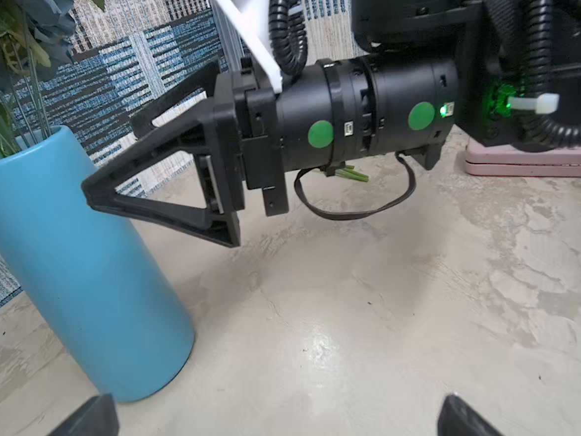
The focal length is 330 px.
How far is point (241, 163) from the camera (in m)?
0.167
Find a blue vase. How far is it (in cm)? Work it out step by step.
Position in the image: (79, 259)
Edges: (12, 156), (162, 387)
Span in the image = √((162 - 12)² + (387 - 156)²) = 275 px
Actual span ≈ 21.0 cm
Distance = focal length × actual span / span in the image = 330 × 21.0 / 275 = 25.2 cm
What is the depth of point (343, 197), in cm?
48.2
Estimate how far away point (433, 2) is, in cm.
16.0
